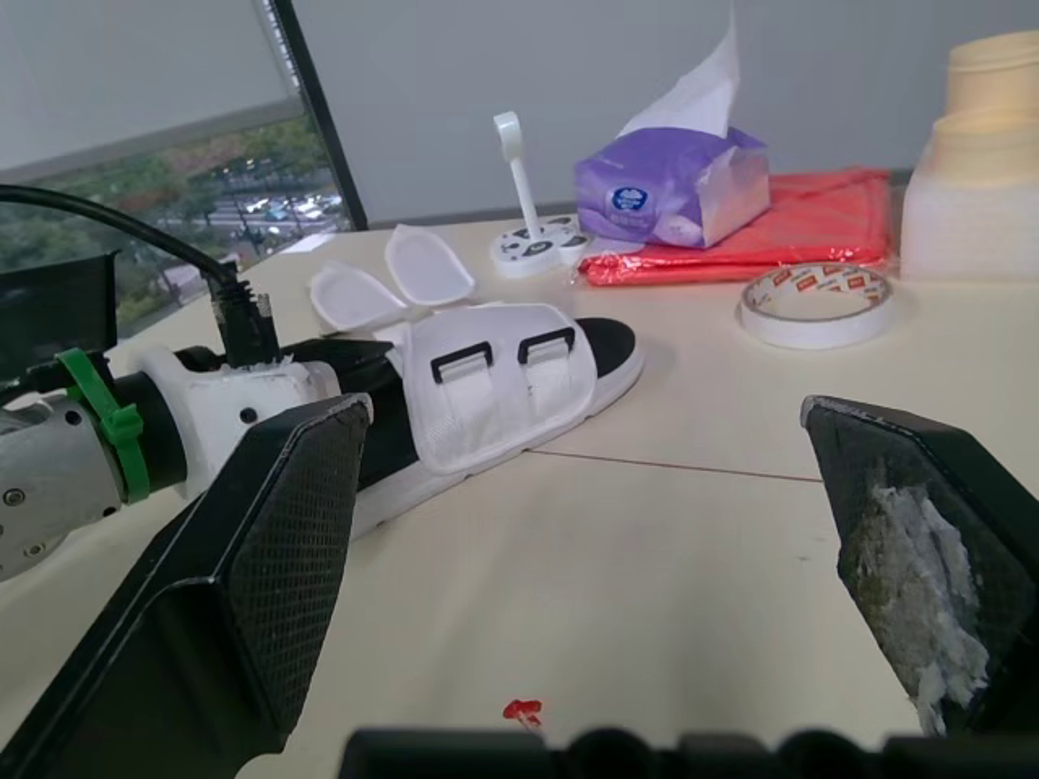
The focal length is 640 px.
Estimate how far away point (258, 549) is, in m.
0.064
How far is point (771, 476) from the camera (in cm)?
26.5
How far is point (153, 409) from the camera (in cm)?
22.7
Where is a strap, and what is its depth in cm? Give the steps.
Position in the image: (120, 422)
Edge pixels: (74, 349), (148, 486)
Apparent size = √((148 - 74)² + (486 - 349)²) = 156 px
Actual size ≈ 5.5 cm
Depth = focal length · actual size / apparent size = 640 · 5.5 / 156 = 22.6 cm
